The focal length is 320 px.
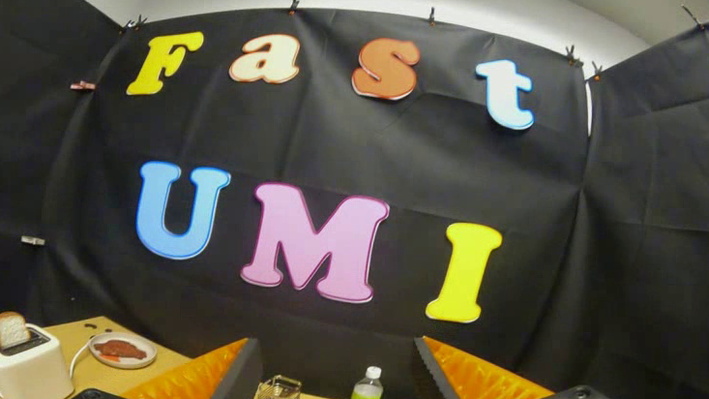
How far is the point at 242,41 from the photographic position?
92.8 centimetres

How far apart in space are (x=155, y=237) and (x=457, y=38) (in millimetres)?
1224

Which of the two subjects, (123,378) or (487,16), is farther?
(487,16)

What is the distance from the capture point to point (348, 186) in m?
0.835

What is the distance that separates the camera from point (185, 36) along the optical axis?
948 mm

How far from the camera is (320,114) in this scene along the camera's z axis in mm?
869

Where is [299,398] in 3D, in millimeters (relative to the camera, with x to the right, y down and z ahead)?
(-126, 534, 598)

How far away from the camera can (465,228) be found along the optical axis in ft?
2.688

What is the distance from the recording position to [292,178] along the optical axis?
0.841 meters

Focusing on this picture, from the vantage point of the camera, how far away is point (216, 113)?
34.65 inches

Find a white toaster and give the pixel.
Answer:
(21, 372)

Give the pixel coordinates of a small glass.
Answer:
(278,397)

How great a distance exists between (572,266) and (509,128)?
52.1cm

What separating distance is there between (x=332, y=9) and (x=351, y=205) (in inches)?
31.92

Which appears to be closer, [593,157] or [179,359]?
[179,359]

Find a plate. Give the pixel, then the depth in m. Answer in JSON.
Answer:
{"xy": [123, 352], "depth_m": 0.601}

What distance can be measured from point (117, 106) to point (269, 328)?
105.9 centimetres

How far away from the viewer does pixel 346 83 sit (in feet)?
2.901

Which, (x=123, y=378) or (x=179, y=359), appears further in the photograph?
(x=179, y=359)

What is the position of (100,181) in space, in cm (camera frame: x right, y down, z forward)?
(-89.7, -8.6, 85.6)
